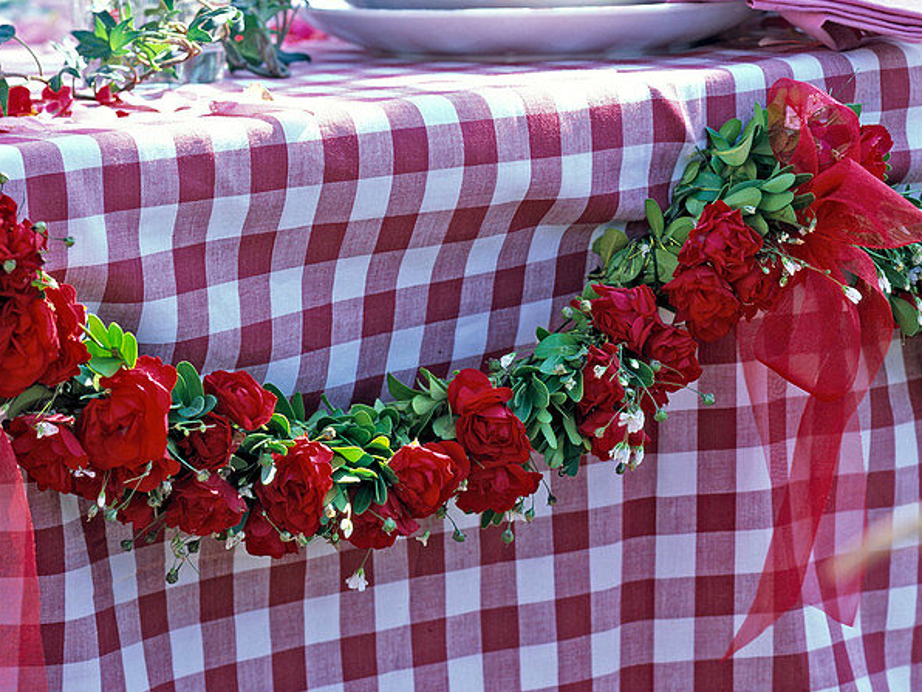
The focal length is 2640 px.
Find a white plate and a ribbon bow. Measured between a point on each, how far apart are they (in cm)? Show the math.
White plate: at (525, 27), depth ≈ 107.9 cm
Ribbon bow: at (823, 347), depth ≈ 102.4 cm
Gap in the image plane ≈ 17.1 cm
Depth gap = 107.9 − 102.4 = 5.5 cm
Straight-line distance = √(gap in the image plane² + depth gap²) = √(17.1² + 5.5²) = 18.0 cm
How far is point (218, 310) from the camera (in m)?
0.964
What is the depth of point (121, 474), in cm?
92.8
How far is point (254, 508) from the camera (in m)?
0.949
